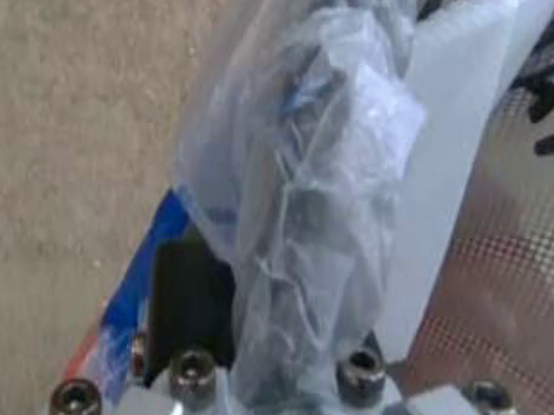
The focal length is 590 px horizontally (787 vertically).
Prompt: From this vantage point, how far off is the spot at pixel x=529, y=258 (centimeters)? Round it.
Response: 23 centimeters

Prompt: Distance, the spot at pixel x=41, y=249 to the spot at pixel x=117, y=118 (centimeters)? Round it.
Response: 11 centimeters

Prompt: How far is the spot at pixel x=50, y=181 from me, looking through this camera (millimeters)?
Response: 445 millimeters

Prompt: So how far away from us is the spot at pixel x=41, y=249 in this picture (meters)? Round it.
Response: 0.42 meters

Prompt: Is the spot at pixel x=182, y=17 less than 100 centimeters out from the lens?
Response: yes

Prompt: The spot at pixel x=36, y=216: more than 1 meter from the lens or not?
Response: no

